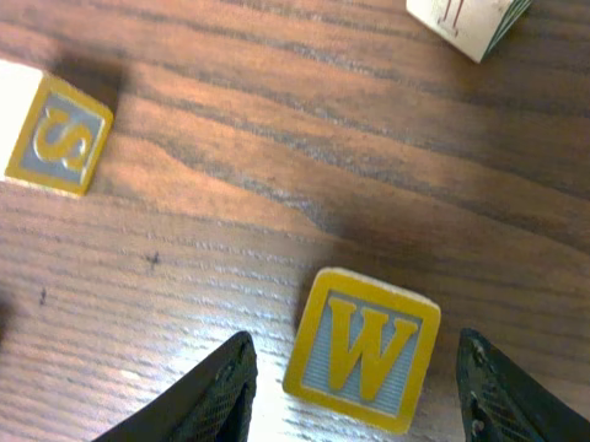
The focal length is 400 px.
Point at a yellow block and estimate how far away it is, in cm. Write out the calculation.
Location: (370, 323)
Opposite edges: (342, 412), (385, 282)
Apparent size = √((385 - 342)² + (412 - 282)²) = 137 px
True size ≈ 3.0 cm
Distance from the camera = focal length × true size / apparent size = 400 × 3.0 / 137 = 8.8 cm
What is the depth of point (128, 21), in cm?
13.5
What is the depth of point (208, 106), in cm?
12.9
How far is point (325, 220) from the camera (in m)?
0.123
